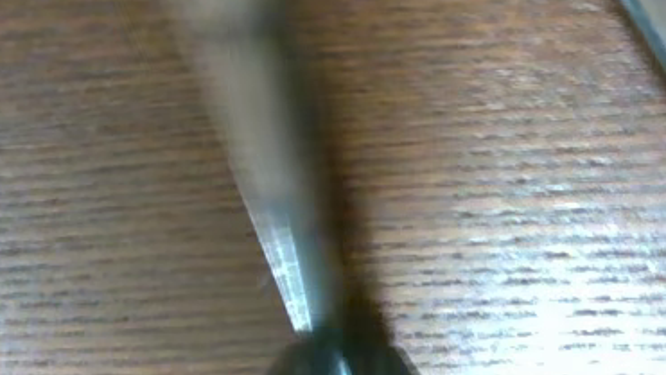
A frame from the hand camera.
distance camera to point <70, 119>: 86 mm.
distance camera to point <139, 153>: 87 mm.
distance camera to point <356, 113>: 84 mm.
distance camera to point <447, 2>: 79 mm.
distance camera to point <455, 348>: 97 mm.
distance camera to point <40, 149>: 87 mm.
point <629, 34> z distance from camera: 80 mm.
